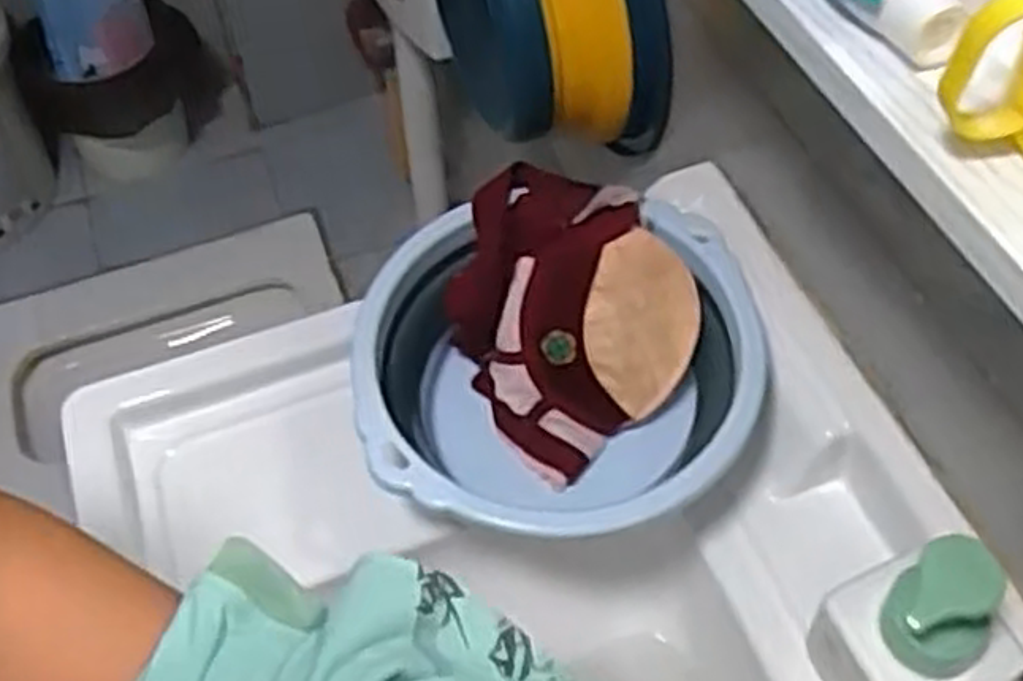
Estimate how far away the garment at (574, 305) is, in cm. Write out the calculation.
Edges: (480, 186), (667, 406)
Actual size ≈ 17.8 cm
Size in the image = sqrt((667 - 480)^2 + (406 - 186)^2) = 289 px
Focal length ≈ 1090 px
Distance = focal length * actual size / size in the image = 1090 * 17.8 / 289 = 67.1 cm
